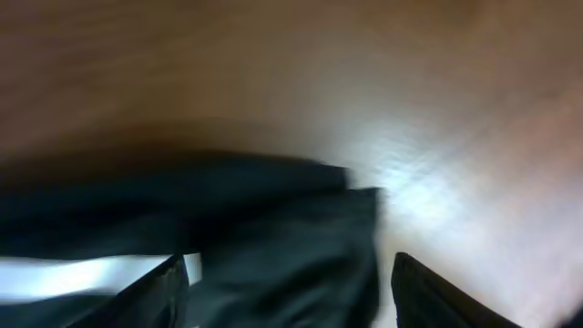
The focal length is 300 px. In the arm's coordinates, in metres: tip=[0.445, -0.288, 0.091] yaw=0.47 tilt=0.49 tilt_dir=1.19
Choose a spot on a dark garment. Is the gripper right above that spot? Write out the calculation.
Dark garment: pixel (266, 212)
Going straight down, the gripper lands at: (234, 199)
Gap right in the image ≈ 0.020 m
Gap up in the image ≈ -0.010 m
Image right, in the arm's axes = (cos(yaw), sin(yaw)) = (cos(0.47), sin(0.47)) = (0.892, 0.453)
Image up, in the arm's axes = (-sin(yaw), cos(yaw)) = (-0.453, 0.892)
Move = gap right × image right + gap up × image up = 0.020 × (0.892, 0.453) + (-0.010) × (-0.453, 0.892) = (0.022, 0.000) m
Target = tip + move = (0.445, -0.288) + (0.022, 0.000) = (0.467, -0.288) m
Distance to move = √(0.022² + 0.000²) = 0.022 m
Lined up (within 0.02 m)? 0.022 ≥ 0.02, so no
